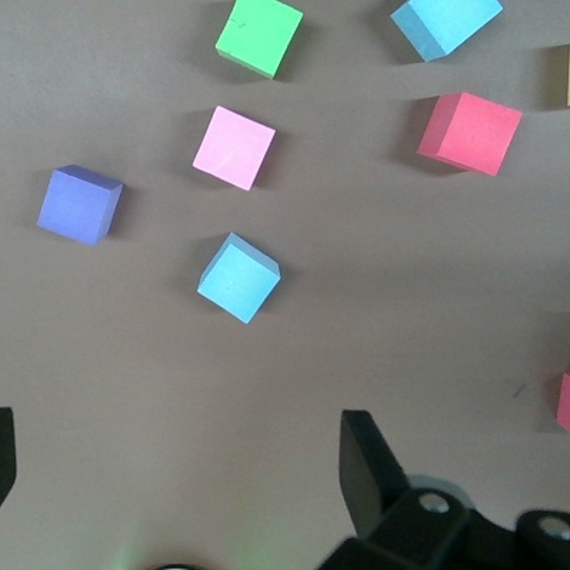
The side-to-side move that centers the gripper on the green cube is 5.3 centimetres to the right.
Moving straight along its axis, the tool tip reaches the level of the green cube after 35.4 centimetres.
